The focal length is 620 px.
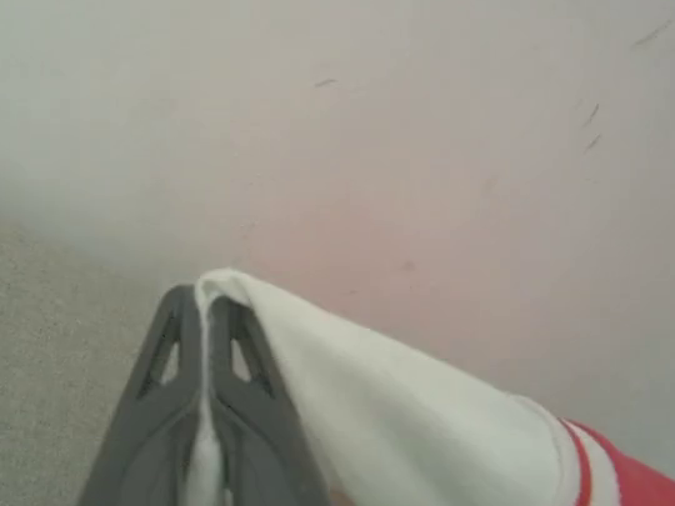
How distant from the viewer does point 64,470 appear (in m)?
0.233

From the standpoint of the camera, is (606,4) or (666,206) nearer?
(606,4)

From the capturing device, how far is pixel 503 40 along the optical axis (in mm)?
394

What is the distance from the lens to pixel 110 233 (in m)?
0.453

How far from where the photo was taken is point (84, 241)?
45.4 centimetres

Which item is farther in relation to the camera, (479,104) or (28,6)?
(479,104)

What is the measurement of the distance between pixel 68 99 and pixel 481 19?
0.868 ft

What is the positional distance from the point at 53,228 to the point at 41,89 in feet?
0.373

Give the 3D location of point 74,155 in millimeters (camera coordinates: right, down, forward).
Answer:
(-183, -67, 409)

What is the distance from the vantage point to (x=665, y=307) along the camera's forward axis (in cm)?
55.3

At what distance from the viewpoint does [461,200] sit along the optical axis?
466 millimetres

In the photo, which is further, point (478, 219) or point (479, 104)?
point (478, 219)

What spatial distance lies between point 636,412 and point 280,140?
44.1 centimetres

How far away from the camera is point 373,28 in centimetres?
37.8

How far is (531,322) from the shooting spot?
0.551 metres

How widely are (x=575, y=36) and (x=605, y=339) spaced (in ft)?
0.908

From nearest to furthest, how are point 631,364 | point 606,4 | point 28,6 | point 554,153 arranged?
point 28,6, point 606,4, point 554,153, point 631,364

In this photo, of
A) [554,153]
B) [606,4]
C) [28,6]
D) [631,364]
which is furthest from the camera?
[631,364]

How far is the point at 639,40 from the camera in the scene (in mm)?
404

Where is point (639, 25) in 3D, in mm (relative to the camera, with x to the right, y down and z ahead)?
(180, -137, 398)

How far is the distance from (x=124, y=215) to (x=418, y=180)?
0.702 ft

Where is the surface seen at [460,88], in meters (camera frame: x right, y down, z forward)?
(0.077, -0.105, 0.410)

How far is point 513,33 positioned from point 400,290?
0.700ft
